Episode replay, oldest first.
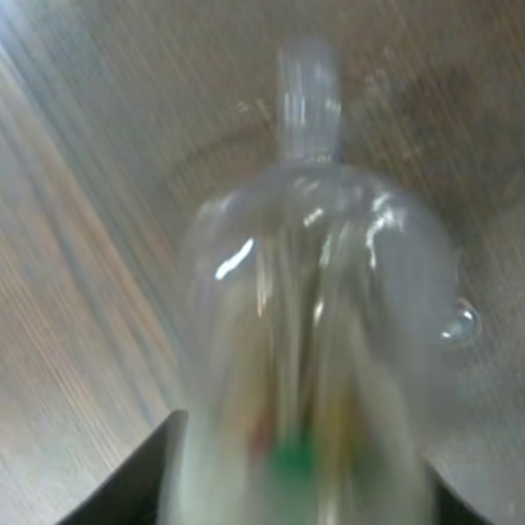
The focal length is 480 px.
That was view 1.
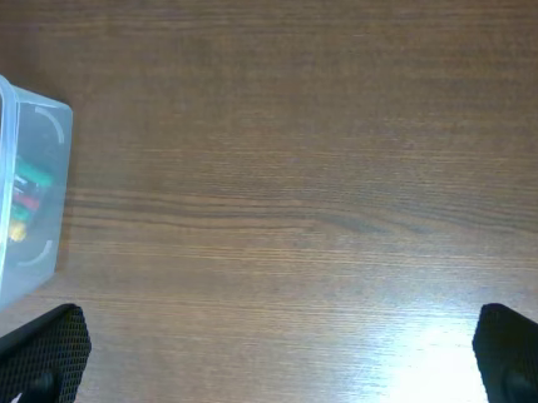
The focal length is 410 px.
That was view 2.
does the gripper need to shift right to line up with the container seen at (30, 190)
No.
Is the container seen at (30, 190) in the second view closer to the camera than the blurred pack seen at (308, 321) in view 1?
No.
